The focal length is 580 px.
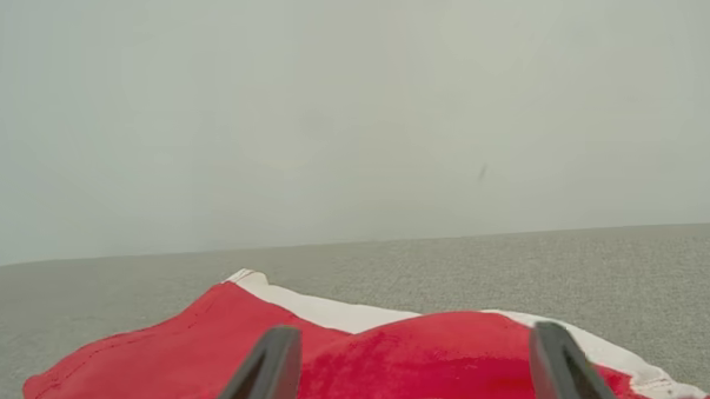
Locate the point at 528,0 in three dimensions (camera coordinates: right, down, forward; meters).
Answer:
(0.149, -0.167, 0.520)

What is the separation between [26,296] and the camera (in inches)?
19.51

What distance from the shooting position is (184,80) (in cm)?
66.1

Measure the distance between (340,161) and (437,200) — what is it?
108 millimetres

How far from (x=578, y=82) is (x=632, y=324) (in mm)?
308

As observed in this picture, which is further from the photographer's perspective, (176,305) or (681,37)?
(681,37)

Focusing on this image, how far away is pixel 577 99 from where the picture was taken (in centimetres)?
52.6

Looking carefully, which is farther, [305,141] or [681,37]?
[305,141]

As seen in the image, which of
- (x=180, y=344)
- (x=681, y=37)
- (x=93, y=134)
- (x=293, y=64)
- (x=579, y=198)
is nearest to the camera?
(x=180, y=344)

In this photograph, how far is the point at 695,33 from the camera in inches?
18.82

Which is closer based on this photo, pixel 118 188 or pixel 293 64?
pixel 293 64

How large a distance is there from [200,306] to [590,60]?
15.10 inches

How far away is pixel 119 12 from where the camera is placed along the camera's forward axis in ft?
2.169

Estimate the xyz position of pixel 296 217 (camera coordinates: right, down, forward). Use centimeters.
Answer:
(-6.4, 2.1, 66.7)

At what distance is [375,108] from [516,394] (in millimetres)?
421

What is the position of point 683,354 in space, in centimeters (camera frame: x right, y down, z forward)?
(14.9, 6.8, 23.6)

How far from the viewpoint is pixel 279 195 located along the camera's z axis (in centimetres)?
66.6

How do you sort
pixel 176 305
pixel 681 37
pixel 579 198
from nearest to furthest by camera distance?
pixel 176 305 < pixel 681 37 < pixel 579 198

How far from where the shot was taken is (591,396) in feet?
0.284

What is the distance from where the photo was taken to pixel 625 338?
0.846 feet

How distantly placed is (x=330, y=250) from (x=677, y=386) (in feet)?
1.030

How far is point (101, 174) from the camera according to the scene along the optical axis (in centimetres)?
74.0

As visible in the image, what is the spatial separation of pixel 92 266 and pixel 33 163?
0.293 meters
